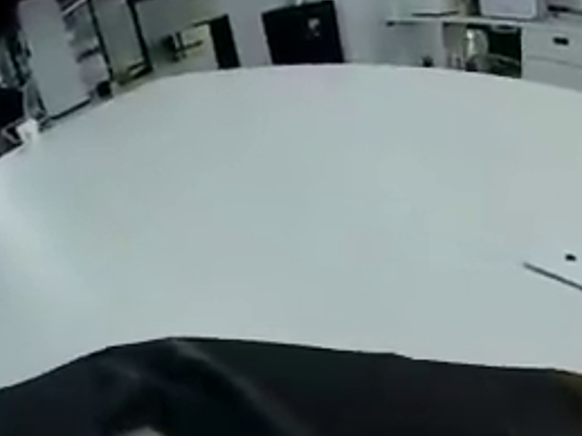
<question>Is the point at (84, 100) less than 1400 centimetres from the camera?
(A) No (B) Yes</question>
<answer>B</answer>
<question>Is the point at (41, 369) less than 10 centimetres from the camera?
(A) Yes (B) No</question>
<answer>B</answer>
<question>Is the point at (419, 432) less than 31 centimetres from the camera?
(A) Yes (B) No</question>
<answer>A</answer>
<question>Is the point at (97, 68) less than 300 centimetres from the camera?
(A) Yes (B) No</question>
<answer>B</answer>
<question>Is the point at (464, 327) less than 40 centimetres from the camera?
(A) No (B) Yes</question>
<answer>B</answer>
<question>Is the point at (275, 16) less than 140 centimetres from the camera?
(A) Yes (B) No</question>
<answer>B</answer>
